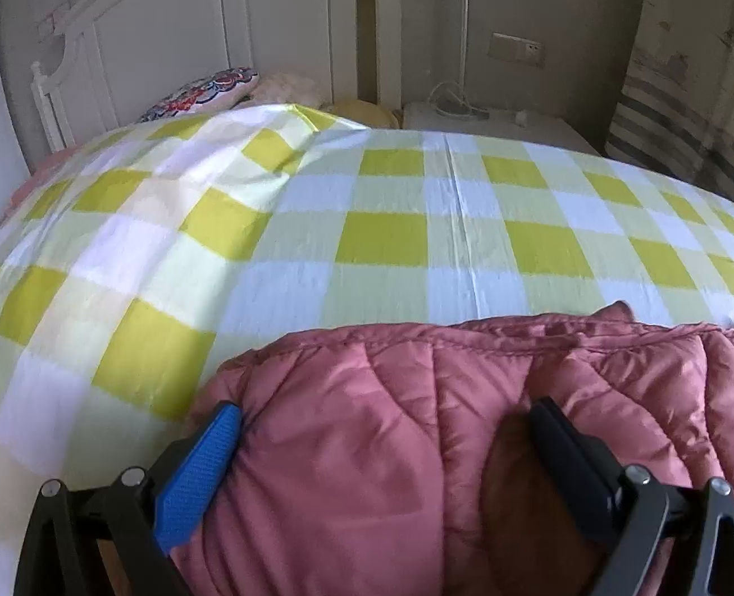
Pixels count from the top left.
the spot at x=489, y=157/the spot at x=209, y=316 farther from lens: spot at x=489, y=157
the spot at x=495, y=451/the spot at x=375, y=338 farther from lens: spot at x=375, y=338
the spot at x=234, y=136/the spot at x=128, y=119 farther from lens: spot at x=128, y=119
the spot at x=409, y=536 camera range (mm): 83
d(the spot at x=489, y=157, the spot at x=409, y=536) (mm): 343
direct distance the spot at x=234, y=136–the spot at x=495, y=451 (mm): 336
